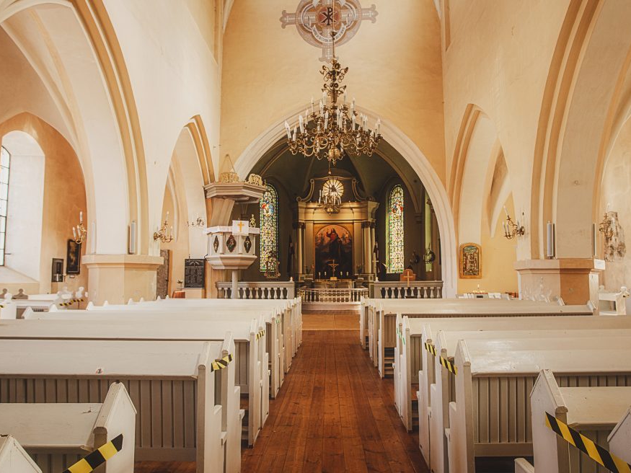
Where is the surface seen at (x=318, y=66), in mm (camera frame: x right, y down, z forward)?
(74, -4088, 11472)

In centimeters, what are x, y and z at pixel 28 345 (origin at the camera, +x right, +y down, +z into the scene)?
(-154, 58, 261)

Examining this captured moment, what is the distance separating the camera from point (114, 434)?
1356mm

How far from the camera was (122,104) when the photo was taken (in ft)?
21.0

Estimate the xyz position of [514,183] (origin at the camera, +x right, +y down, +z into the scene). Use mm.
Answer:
(3017, -803, 7123)

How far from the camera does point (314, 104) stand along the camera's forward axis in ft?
36.9

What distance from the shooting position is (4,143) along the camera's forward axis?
32.9ft

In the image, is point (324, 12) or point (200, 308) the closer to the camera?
point (200, 308)

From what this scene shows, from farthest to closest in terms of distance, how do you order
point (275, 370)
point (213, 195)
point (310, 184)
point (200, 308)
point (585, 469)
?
1. point (310, 184)
2. point (213, 195)
3. point (200, 308)
4. point (275, 370)
5. point (585, 469)

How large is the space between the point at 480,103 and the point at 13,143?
370 inches

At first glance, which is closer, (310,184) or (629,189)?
(629,189)

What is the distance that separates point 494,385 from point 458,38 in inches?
371

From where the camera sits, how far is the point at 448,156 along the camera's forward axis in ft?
35.9

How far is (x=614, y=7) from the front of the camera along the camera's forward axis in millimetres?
4953

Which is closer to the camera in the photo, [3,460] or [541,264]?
[3,460]

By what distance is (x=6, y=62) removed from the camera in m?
8.18

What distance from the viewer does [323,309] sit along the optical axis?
549 inches

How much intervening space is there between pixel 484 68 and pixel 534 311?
5.38 m

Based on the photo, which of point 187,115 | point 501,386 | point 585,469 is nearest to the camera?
point 585,469

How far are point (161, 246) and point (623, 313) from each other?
34.3ft

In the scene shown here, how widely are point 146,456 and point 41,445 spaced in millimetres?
1043

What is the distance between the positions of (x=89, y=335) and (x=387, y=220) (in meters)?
16.5

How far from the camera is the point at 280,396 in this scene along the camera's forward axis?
176 inches
